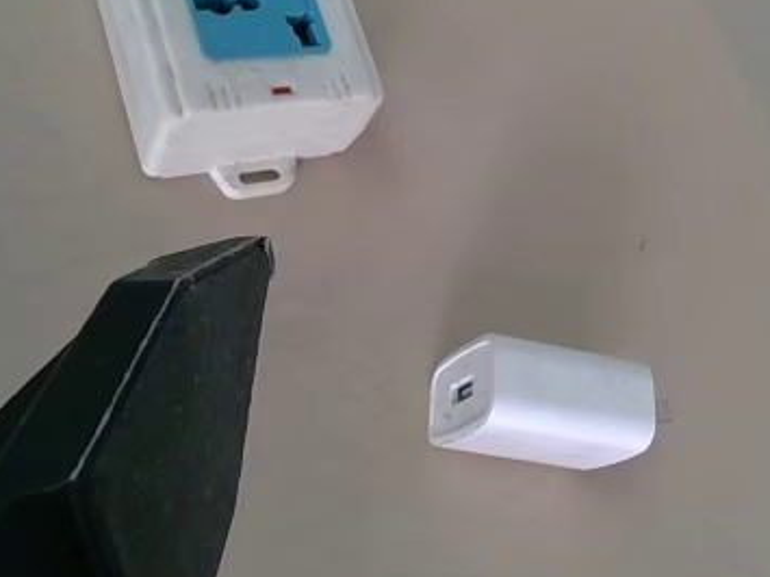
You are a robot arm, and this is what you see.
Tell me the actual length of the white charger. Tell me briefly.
Approximately 5.9 cm.
